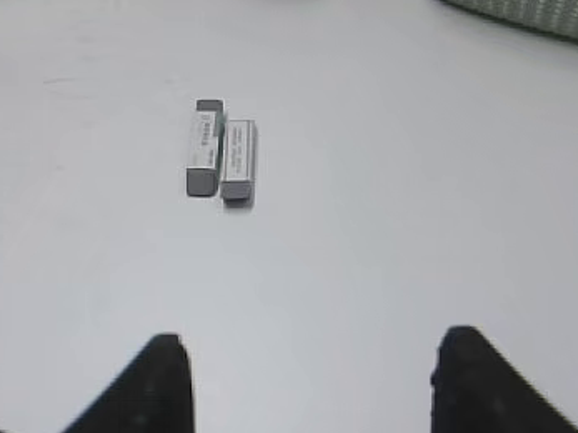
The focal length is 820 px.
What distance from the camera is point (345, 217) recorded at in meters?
0.423

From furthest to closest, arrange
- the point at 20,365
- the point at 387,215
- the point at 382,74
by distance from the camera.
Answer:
the point at 382,74
the point at 387,215
the point at 20,365

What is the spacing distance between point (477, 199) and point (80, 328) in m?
0.211

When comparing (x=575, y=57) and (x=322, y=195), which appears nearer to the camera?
(x=322, y=195)

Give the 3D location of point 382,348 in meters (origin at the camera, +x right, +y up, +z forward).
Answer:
(0.043, -0.061, 0.376)

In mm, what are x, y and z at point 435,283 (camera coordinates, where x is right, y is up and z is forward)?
(72, -33, 397)

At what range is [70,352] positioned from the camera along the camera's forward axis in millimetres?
380

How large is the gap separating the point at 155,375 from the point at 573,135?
401 millimetres

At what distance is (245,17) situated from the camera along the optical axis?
521 millimetres

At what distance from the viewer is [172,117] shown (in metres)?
0.469

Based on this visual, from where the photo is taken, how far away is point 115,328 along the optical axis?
386 millimetres

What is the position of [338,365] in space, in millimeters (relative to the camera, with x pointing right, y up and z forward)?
(23, -68, 372)

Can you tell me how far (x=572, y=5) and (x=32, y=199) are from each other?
326mm

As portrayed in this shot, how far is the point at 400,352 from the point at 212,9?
0.267m

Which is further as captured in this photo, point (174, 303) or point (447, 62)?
point (447, 62)

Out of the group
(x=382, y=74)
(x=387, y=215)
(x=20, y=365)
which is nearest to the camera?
(x=20, y=365)

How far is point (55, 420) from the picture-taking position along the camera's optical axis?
36.1cm

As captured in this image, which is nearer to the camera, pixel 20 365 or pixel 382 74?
pixel 20 365

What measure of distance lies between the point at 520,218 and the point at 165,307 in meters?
0.186

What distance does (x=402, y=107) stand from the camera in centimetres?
47.2

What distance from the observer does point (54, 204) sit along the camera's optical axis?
43.3 cm

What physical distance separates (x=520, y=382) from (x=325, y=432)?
263 millimetres

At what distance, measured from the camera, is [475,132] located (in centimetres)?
45.9
